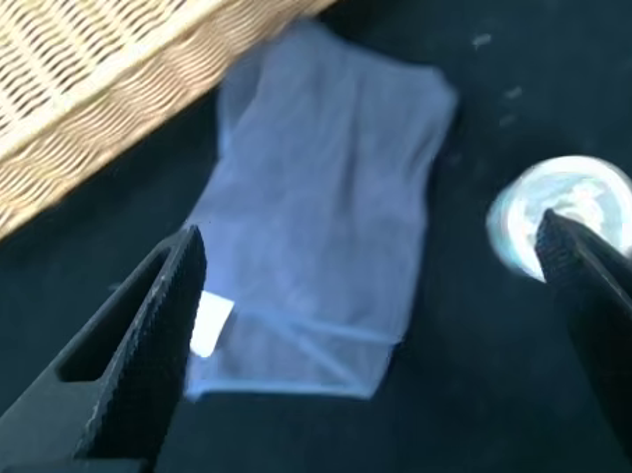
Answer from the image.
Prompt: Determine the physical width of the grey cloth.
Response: 12.6 cm

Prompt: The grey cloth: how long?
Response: 20.4 cm

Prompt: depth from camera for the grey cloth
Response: 24.9 cm

